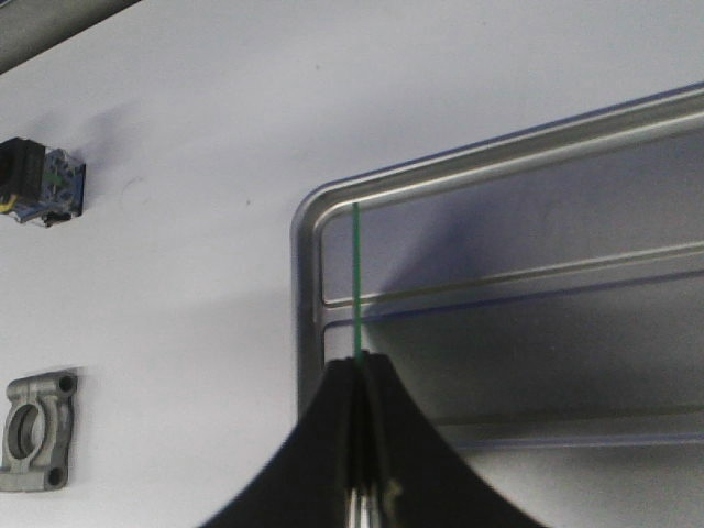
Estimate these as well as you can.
Operator: When you look at this picture and think about how far things are from the camera, which would you say is nearer, the surface at column 558, row 332 or the surface at column 114, row 116?
A. the surface at column 114, row 116 B. the surface at column 558, row 332
Robot: B
Operator: When you look at this picture and think about how far things are from the camera, which would you say is nearer, the surface at column 474, row 345 or the surface at column 243, row 154?
A. the surface at column 474, row 345 B. the surface at column 243, row 154
Robot: A
Operator: When you look at this picture and think about how far things are from the camera, which would you say is nearer, the surface at column 150, row 23 or the surface at column 145, row 483?
A. the surface at column 150, row 23 B. the surface at column 145, row 483
Robot: B
